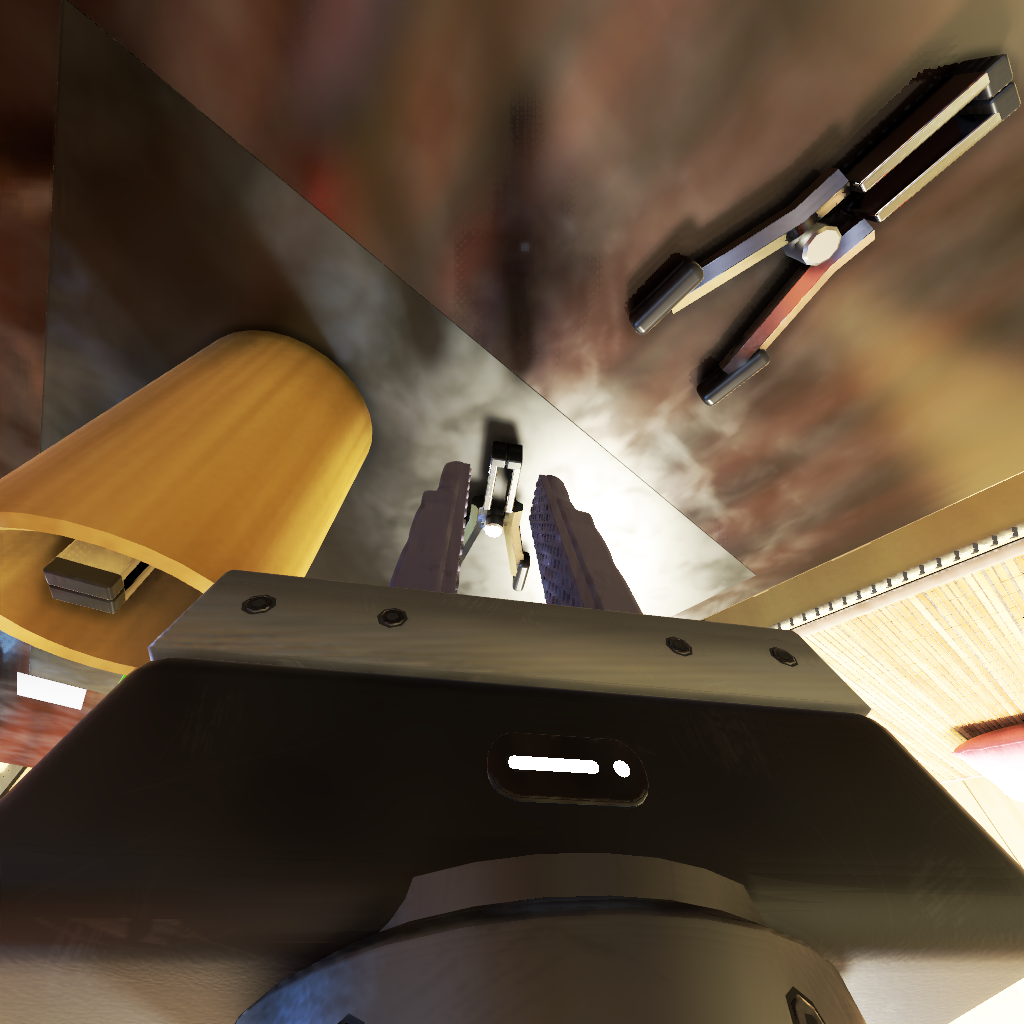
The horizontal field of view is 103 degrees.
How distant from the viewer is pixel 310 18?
0.120 m

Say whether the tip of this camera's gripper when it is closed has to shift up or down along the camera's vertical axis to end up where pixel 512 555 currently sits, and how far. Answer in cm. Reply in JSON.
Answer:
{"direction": "down", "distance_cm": 3.6}

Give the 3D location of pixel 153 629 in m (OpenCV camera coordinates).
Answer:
(-0.135, 0.044, 0.152)

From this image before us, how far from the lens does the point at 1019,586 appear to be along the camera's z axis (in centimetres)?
76.3

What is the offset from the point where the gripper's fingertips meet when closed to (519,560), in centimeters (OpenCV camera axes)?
(1.0, 4.0, 7.8)

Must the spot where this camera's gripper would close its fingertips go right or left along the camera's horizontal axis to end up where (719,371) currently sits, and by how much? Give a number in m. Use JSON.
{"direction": "right", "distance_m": 0.098}

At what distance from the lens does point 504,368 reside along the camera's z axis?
189mm

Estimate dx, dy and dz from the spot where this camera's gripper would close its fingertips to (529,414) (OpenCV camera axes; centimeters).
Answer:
(1.4, -4.0, 1.9)

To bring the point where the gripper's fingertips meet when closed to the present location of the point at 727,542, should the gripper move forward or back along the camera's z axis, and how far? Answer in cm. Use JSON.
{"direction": "forward", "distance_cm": 7.8}

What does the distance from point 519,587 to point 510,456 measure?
10.7 cm

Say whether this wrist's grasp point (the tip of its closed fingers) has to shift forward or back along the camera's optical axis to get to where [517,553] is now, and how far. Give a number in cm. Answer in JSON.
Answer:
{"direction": "forward", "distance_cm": 7.3}

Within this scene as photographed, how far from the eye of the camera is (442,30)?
0.121 metres

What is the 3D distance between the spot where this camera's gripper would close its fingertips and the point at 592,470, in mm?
66

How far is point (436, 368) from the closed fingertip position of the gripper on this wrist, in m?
0.066

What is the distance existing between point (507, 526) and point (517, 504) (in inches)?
0.59

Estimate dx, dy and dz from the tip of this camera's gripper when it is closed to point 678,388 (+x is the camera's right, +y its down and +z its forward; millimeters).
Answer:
(84, -50, 8)

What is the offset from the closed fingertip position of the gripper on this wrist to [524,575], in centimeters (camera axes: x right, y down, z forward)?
(1.3, 5.1, 8.4)

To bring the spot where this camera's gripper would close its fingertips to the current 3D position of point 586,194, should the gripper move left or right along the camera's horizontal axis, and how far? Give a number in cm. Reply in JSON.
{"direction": "right", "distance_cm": 3.2}

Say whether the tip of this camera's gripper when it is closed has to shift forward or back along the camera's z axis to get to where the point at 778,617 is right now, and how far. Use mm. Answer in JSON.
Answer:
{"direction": "forward", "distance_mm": 712}
